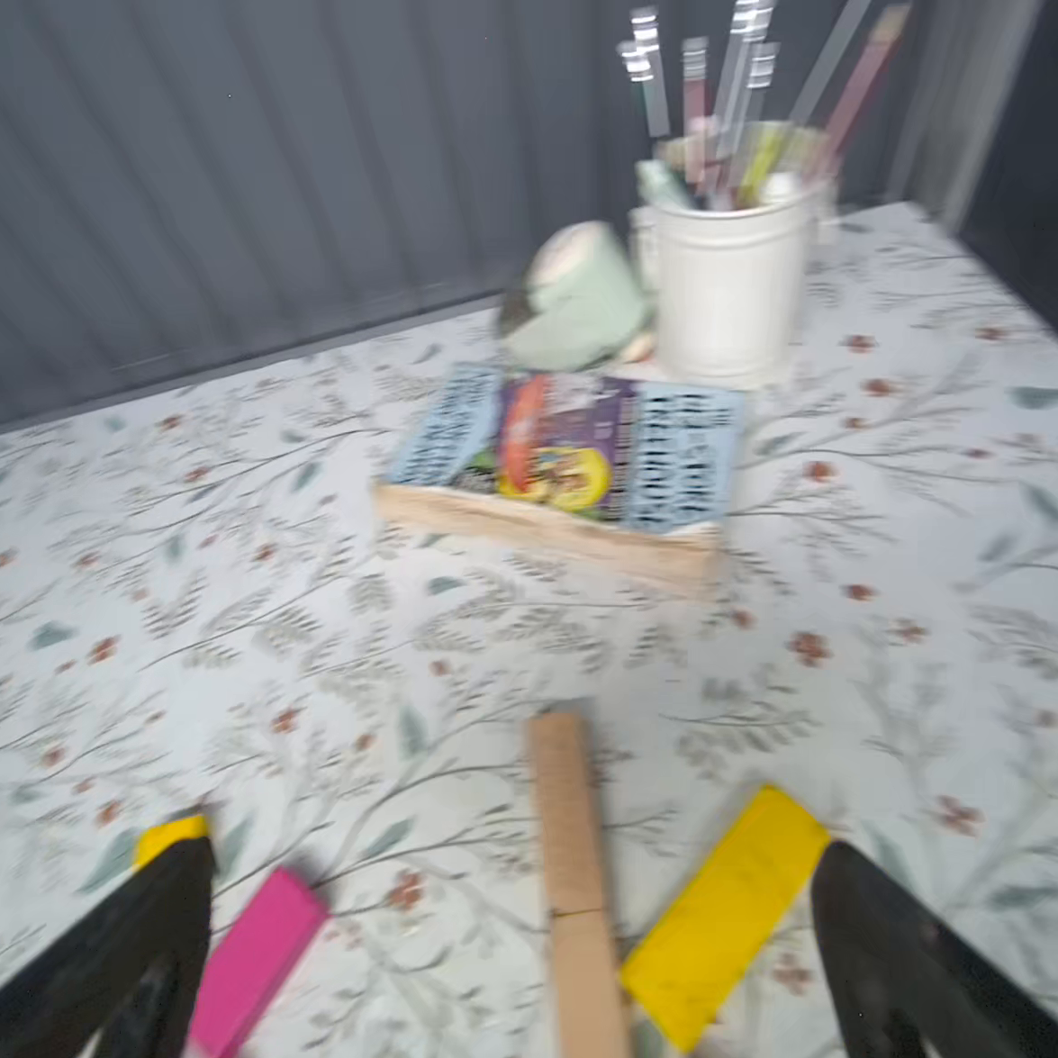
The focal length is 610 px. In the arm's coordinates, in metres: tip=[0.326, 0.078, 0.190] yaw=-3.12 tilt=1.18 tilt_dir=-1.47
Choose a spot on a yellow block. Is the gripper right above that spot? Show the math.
Yellow block: pixel (727, 907)
Going straight down, the gripper lands at: (609, 992)
Gap right in the image ≈ 0.046 m
Gap up in the image ≈ 0.023 m
Image right, in the arm's axes = (cos(yaw), sin(yaw)) = (cos(-3.12), sin(-3.12)) = (-1.000, -0.022)
Image up, in the arm's axes = (-sin(yaw), cos(yaw)) = (0.022, -1.000)
Move = gap right × image right + gap up × image up = 0.046 × (-1.000, -0.022) + 0.023 × (0.022, -1.000) = (-0.045, -0.024) m
New position = tip + move = (0.326, 0.078) + (-0.045, -0.024) = (0.281, 0.054) m
Length of the move = √((-0.045)² + (-0.024)²) = 0.051 m
Lined up (within 0.02 m)? 0.051 ≥ 0.02, so no
